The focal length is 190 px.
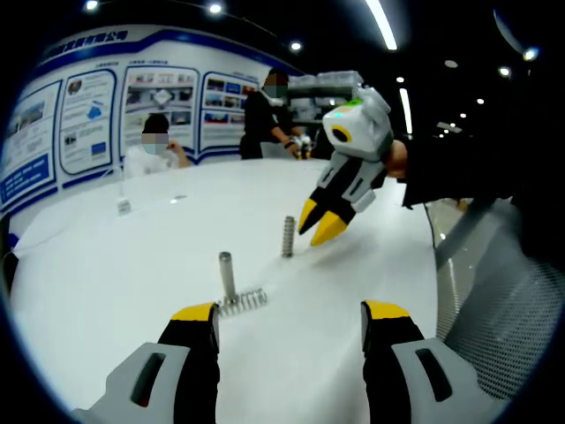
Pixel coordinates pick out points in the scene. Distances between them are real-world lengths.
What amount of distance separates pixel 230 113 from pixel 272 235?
2.450 metres

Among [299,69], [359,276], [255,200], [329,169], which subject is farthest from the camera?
[299,69]

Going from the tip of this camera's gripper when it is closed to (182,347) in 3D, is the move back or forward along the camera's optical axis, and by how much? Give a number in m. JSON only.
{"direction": "back", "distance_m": 0.059}

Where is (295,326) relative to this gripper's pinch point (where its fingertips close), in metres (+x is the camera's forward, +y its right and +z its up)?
(0.036, 0.005, -0.042)

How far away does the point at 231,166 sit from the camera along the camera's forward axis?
1006 mm

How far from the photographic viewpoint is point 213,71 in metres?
1.690

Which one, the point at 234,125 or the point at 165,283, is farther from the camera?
the point at 234,125

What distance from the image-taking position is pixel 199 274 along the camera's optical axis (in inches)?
8.04

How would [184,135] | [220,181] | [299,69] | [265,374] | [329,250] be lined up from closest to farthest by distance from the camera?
[265,374] → [329,250] → [220,181] → [184,135] → [299,69]

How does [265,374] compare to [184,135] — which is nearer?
[265,374]

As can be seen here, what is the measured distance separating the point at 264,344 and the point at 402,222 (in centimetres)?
42.8

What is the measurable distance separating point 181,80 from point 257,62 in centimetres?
124.8

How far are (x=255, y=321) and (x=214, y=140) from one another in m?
2.442

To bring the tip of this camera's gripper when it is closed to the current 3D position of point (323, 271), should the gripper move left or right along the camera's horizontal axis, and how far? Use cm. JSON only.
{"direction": "right", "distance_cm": 4.5}

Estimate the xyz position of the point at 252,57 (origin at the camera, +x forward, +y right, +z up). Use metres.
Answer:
(1.986, -0.491, 2.348)

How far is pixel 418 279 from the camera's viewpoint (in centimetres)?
21.1

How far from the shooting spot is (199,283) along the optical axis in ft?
0.624

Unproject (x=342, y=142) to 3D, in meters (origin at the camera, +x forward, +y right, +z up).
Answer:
(0.209, 0.068, 0.091)

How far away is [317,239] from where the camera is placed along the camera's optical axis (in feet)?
0.720

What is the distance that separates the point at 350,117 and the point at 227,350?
0.251 metres

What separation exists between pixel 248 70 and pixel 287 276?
114.24 inches

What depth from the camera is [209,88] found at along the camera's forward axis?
178.0cm

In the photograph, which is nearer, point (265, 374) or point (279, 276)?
point (265, 374)

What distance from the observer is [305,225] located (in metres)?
0.243

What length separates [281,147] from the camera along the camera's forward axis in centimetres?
159.2

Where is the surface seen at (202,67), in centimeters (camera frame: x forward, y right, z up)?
(156.3, -101.8, 182.0)

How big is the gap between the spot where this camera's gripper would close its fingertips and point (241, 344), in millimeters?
66
